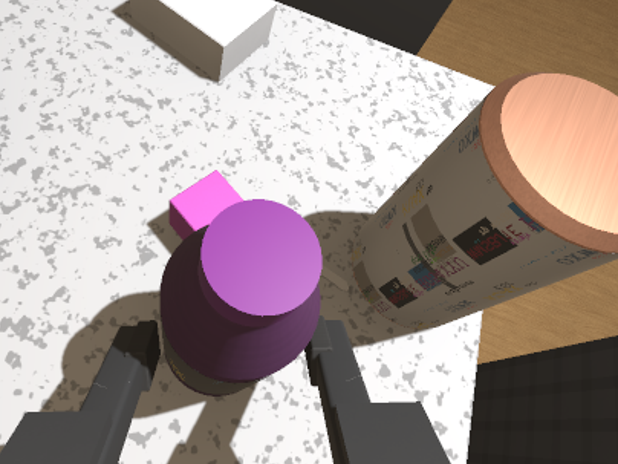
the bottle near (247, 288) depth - 0.107 m
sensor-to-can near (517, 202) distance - 0.140 m
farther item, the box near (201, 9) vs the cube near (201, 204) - the box
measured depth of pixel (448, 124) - 0.309 m
